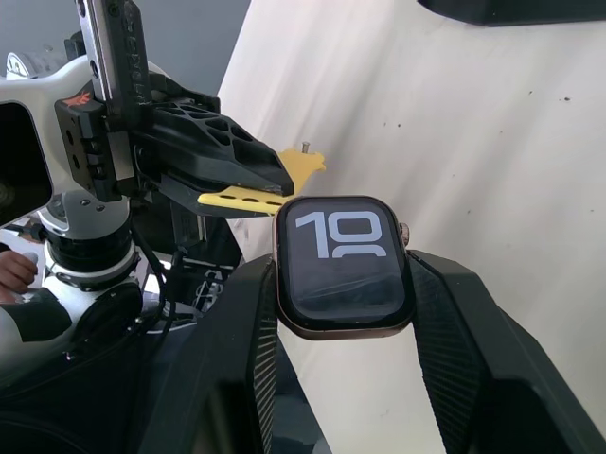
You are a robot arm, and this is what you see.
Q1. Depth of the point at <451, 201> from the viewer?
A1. 17.1 cm

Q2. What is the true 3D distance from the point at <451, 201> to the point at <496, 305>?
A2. 11.1 cm

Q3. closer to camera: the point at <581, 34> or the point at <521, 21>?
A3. The point at <581, 34>

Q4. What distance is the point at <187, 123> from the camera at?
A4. 13.1 cm

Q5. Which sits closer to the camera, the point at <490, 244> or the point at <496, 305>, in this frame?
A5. The point at <496, 305>

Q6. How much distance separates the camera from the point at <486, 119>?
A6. 16.6 cm

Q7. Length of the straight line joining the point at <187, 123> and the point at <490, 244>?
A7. 12.5 cm

